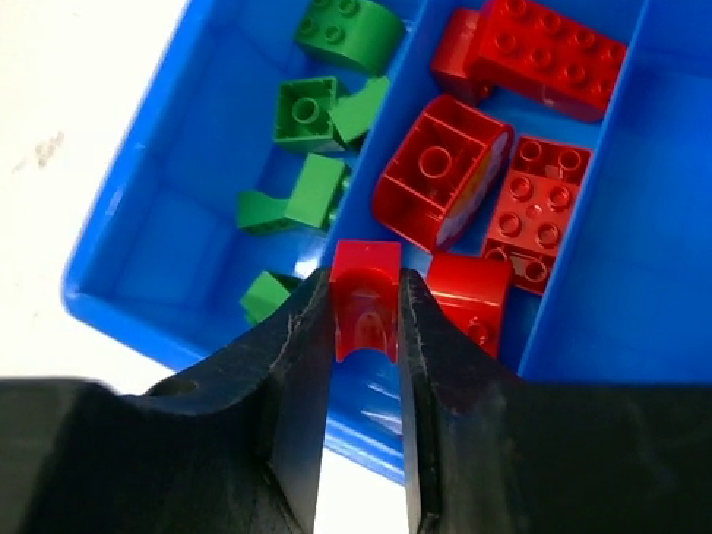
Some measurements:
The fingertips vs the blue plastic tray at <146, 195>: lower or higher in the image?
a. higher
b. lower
b
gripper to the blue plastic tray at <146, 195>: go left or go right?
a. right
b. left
b
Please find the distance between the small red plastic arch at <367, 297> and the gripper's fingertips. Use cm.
0.6 cm
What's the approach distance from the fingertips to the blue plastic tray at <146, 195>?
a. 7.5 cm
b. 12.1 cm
a
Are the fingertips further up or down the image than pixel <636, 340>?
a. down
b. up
b
